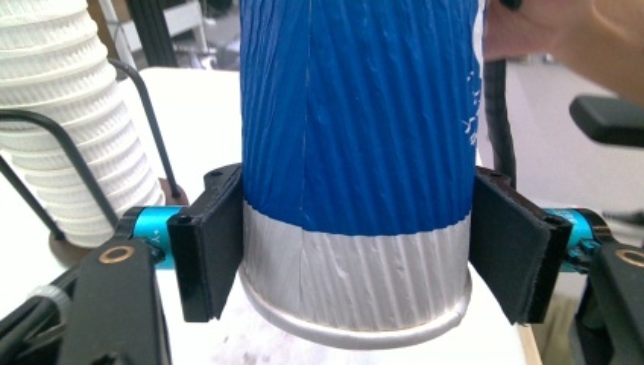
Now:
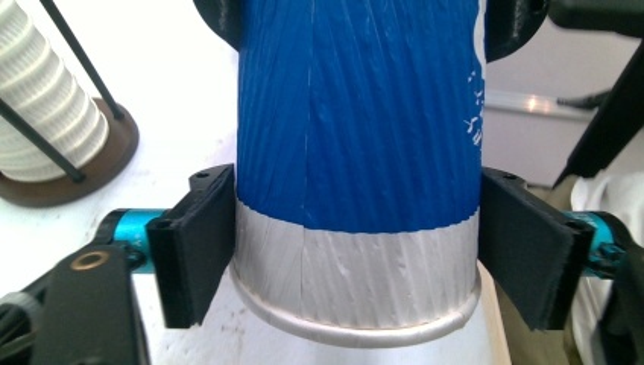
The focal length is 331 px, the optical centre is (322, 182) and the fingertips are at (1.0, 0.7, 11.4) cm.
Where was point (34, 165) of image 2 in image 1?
[95, 232]
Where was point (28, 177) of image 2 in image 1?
[87, 243]
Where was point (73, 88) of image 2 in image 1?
[146, 169]
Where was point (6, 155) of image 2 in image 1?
[76, 221]
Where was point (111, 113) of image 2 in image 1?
[170, 192]
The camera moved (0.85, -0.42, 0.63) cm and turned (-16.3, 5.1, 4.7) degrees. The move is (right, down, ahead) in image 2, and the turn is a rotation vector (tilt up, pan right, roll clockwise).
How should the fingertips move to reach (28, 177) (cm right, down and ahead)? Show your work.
Same point in image 1: (87, 243)
Lens distortion: small, but the shift is too small to rely on once the turn is undone
Depth by eye ~ 23.0 cm
Right of the camera ~ -20.7 cm
Down from the camera ~ -0.4 cm
Offset = (right, down, depth) - fingertips = (-20.7, -0.4, 23.0) - (1.0, 0.7, 11.4) = (-21.7, -1.1, 11.6) cm
Between the fingers? no
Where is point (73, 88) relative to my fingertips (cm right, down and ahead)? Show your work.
Same point in image 1: (146, 169)
Lens distortion: small
Corrected for the turn = (146, 169) rotated by (16.3, -5.1, -4.7) degrees = (92, 85)
Shift in x = 92 - 73 = 19 px
Pixels from centre = 92 - 322 = -230 px
Depth = (focal length * move right - pixels from centre * move ahead) / shift = (331 * 0.85 - (-230) * 0.63) / 19 = (281.35 - (-144.9)) / 19 = 426.25 / 19 = 22.4 cm
Right of the camera ~ -17.0 cm
Down from the camera ~ -6.4 cm
Offset = (right, down, depth) - fingertips = (-17.0, -6.4, 22.4) - (1.0, 0.7, 11.4) = (-18.0, -7.1, 11.0) cm
Between the fingers? no
